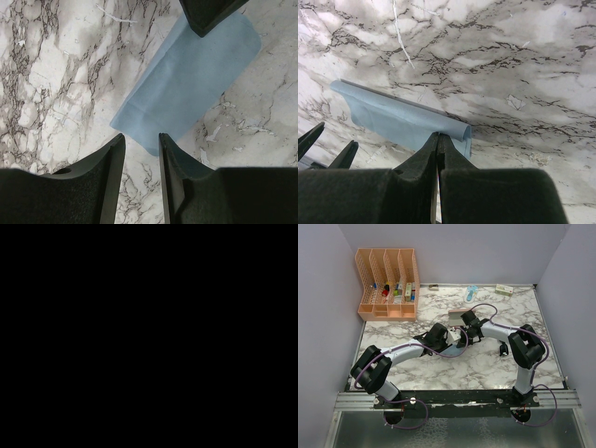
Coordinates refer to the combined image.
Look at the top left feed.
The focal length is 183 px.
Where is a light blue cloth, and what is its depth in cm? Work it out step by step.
Location: (186, 79)
Endpoints: (154, 55), (217, 99)
Span in the image = √((217 - 154)² + (99 - 55)²) = 77 px
True span ≈ 6.9 cm
Depth = focal length × true span / span in the image = 183 × 6.9 / 77 = 16.4 cm
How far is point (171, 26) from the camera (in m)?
0.156
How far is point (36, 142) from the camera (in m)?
0.230
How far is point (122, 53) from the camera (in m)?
0.173
